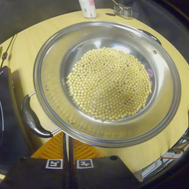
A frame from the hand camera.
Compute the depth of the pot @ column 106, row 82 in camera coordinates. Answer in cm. About 20.8 cm from the camera.
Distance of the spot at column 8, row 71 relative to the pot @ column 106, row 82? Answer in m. Roughly 0.242 m in a straight line.
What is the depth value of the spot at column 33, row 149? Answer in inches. Approximately 5.0 in.
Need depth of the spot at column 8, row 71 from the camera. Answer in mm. 157 mm or so.
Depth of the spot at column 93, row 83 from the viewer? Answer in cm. Maybe 20.5 cm.
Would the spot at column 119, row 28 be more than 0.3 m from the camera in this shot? No
